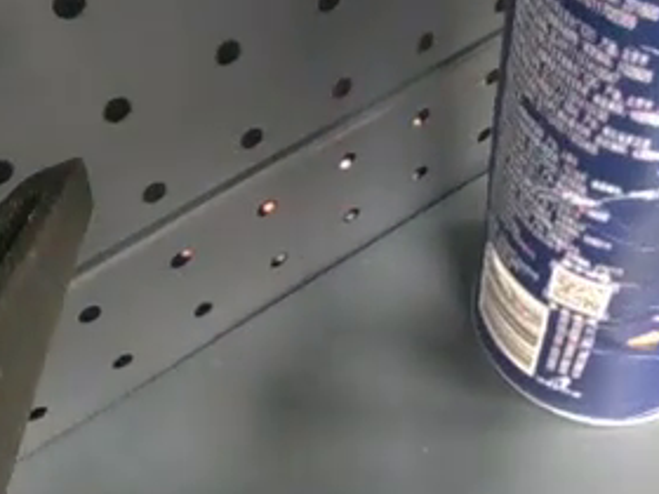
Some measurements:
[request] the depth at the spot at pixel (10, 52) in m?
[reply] 0.126
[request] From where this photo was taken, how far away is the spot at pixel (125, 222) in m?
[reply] 0.165
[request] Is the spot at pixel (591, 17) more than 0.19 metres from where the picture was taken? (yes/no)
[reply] no
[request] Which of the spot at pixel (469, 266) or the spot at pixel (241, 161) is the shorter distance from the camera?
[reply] spot at pixel (241, 161)
